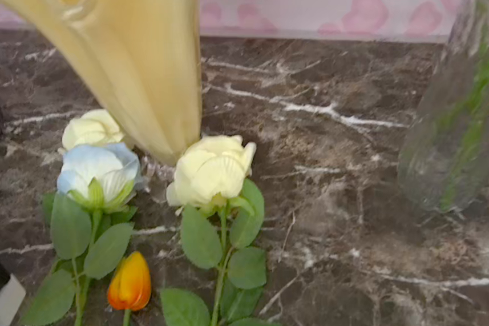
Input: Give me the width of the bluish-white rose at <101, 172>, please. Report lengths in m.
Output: 0.070 metres, roughly.
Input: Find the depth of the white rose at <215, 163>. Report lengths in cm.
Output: Close to 34.9 centimetres.
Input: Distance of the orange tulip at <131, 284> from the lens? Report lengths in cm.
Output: 31.9 centimetres, roughly.
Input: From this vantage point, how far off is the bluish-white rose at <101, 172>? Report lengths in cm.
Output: 34.6 centimetres.
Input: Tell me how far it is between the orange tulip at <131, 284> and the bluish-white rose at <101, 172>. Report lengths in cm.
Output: Roughly 9.8 centimetres in a straight line.
